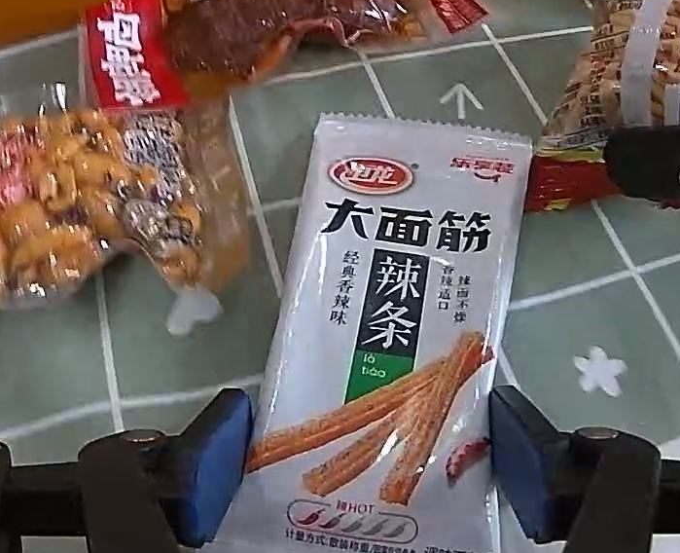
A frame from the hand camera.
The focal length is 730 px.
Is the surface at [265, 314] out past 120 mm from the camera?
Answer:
yep
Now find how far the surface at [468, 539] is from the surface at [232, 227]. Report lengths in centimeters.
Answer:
They're about 9.5 cm apart.
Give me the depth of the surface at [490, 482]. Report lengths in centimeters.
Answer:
Roughly 13.9 cm.
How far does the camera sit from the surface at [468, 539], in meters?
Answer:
0.134 m, roughly.
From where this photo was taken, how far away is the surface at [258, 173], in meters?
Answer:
0.208 m or so.
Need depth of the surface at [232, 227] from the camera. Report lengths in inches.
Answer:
The camera is 7.1 in from the surface at [232, 227].
